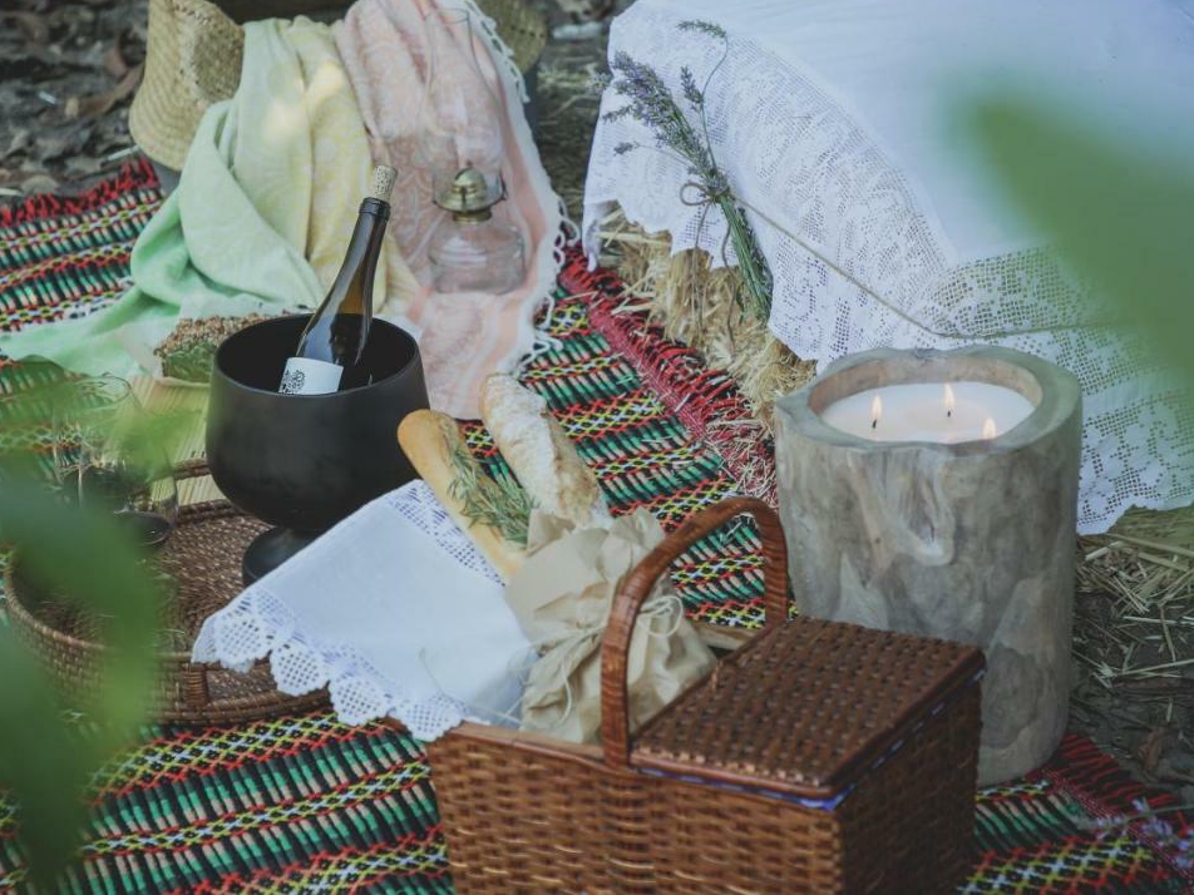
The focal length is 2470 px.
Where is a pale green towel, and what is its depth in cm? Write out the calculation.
Location: (242, 212)
Opposite edges: (100, 372), (348, 83)
Span in pixels = sqrt((348 - 100)^2 + (372 - 83)^2) = 381 px
Real span ≈ 43.6 cm
Distance = focal length * real span / span in pixels = 2470 * 43.6 / 381 = 282.7 cm
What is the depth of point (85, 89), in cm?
366.8
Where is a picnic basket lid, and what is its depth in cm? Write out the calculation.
Location: (776, 687)
Opposite edges: (603, 667), (972, 687)
Span in pixels = sqrt((972 - 603)^2 + (687 - 667)^2) = 370 px
Real span ≈ 25.8 cm
Distance = focal length * real span / span in pixels = 2470 * 25.8 / 370 = 172.2 cm
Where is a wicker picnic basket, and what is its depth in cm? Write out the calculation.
Location: (734, 764)
Opposite edges: (444, 812), (975, 725)
Span in pixels = sqrt((975 - 444)^2 + (812 - 725)^2) = 538 px
Real span ≈ 37.6 cm
Distance = focal length * real span / span in pixels = 2470 * 37.6 / 538 = 172.6 cm
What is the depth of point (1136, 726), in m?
2.029
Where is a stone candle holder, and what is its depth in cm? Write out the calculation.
Location: (947, 533)
Opposite edges: (850, 356), (1059, 741)
Span in pixels = sqrt((1059 - 850)^2 + (741 - 356)^2) = 438 px
Real span ≈ 33.6 cm
Distance = focal length * real span / span in pixels = 2470 * 33.6 / 438 = 189.5 cm
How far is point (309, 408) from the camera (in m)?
2.039
